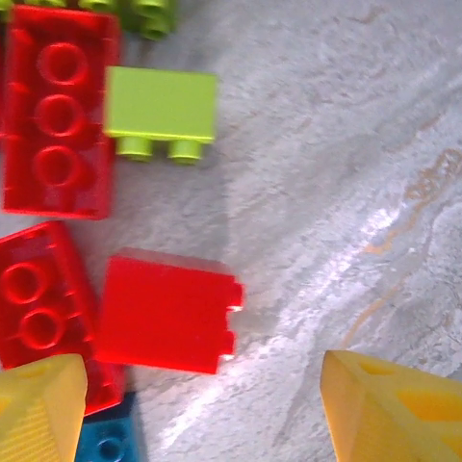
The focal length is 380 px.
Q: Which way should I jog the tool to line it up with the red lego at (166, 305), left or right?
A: left
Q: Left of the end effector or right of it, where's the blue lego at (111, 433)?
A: left
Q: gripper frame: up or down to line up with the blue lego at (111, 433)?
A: down
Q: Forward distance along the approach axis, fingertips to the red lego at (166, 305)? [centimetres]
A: 2.3 cm
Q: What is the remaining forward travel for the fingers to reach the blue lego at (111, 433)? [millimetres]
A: 17 mm
